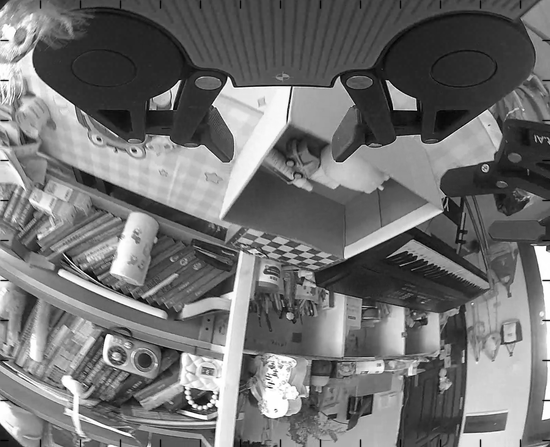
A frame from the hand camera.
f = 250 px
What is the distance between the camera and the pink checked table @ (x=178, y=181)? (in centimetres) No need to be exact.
50 cm
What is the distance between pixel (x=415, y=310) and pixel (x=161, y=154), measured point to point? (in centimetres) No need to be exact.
128 cm
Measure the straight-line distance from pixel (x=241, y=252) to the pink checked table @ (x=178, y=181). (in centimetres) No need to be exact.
26 cm
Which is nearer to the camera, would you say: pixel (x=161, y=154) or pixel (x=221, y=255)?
Pixel (x=161, y=154)
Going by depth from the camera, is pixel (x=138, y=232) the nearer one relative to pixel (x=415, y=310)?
Yes
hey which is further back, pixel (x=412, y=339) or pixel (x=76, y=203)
Pixel (x=412, y=339)
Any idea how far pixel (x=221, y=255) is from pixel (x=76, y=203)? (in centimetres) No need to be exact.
42 cm
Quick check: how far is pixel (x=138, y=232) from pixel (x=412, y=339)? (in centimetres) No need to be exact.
146 cm
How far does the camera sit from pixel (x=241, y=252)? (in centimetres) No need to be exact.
67 cm
